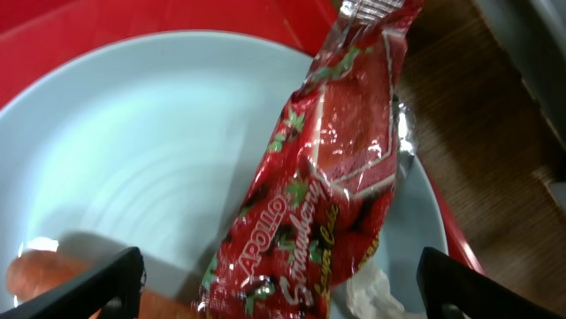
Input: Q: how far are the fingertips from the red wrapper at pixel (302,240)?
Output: 1.2 centimetres.
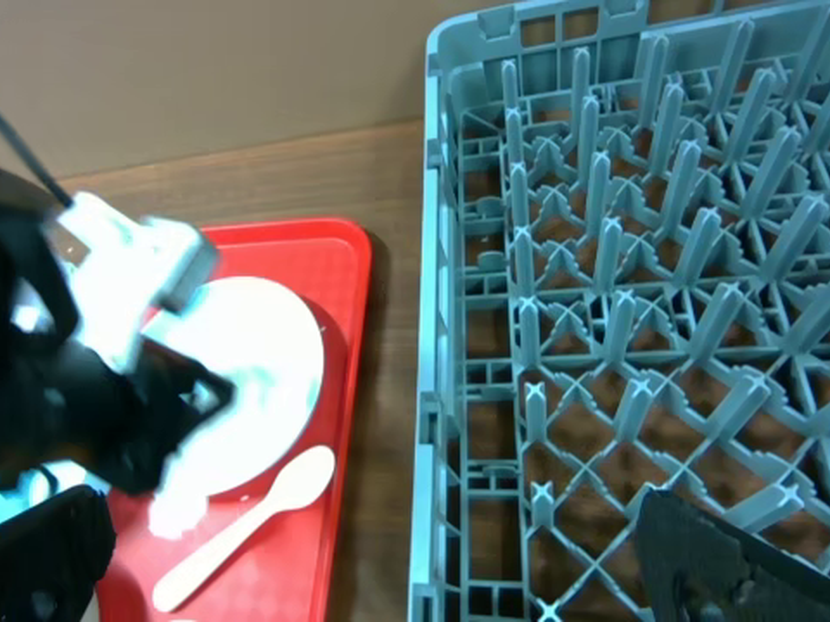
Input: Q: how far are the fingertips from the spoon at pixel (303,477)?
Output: 30.7 centimetres.
